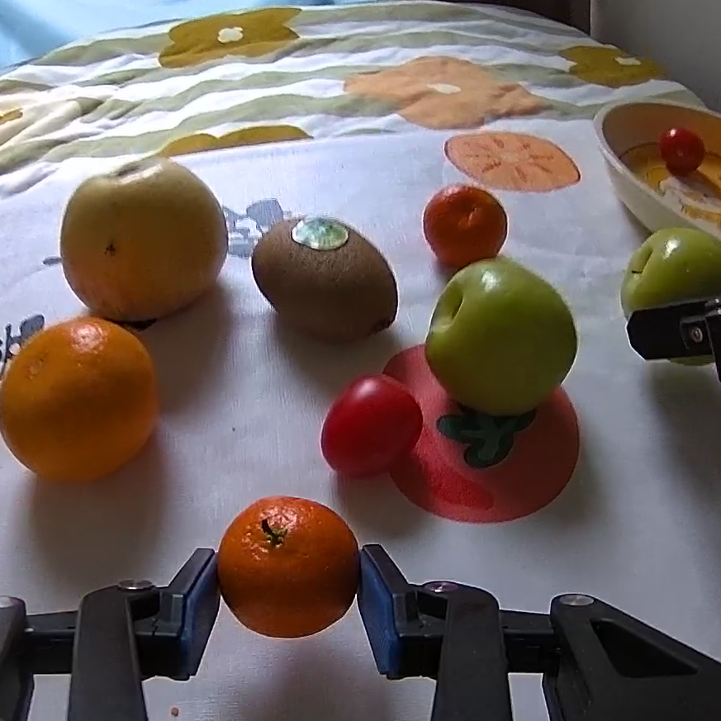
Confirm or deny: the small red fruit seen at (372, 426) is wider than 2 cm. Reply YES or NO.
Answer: YES
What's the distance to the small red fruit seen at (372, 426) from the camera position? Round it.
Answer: about 19 cm
